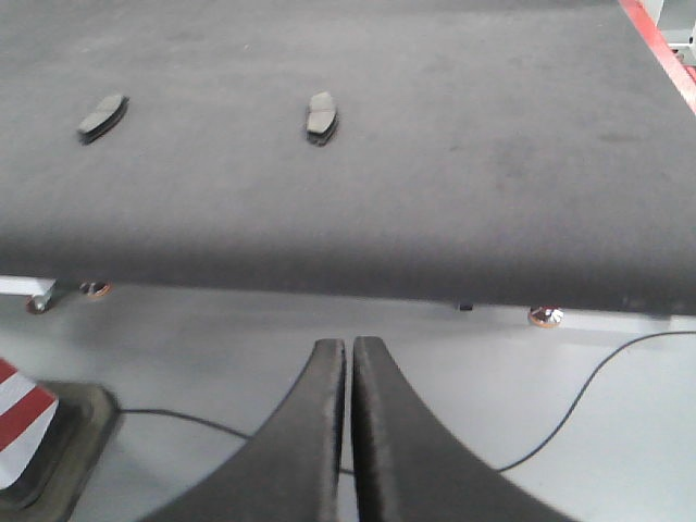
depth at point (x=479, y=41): 83 cm.
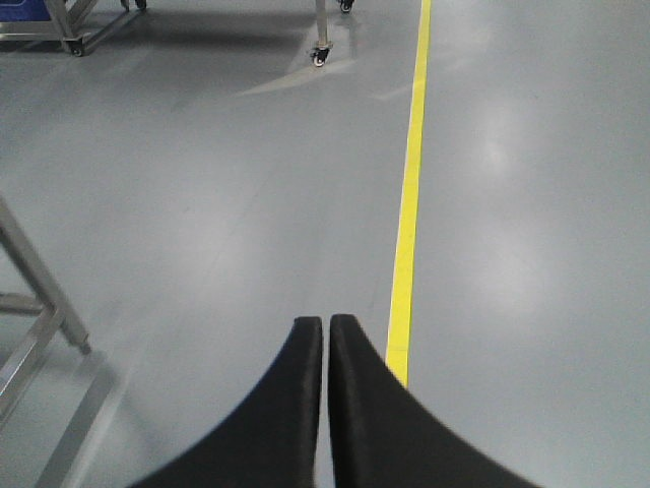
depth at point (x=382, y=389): 8 cm.
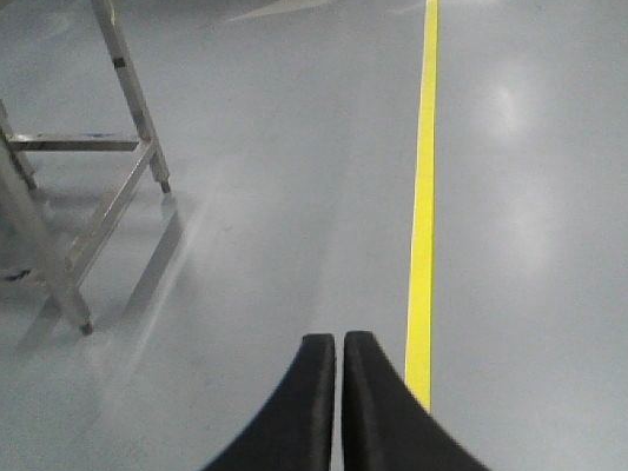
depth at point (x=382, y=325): 139 cm.
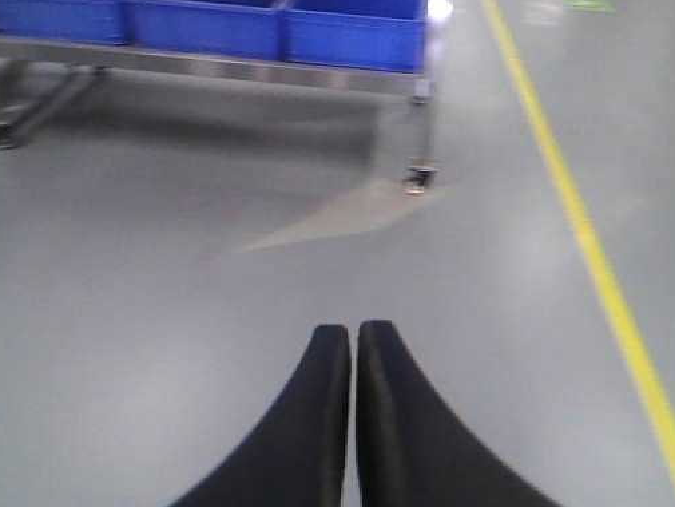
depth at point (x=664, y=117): 274 cm.
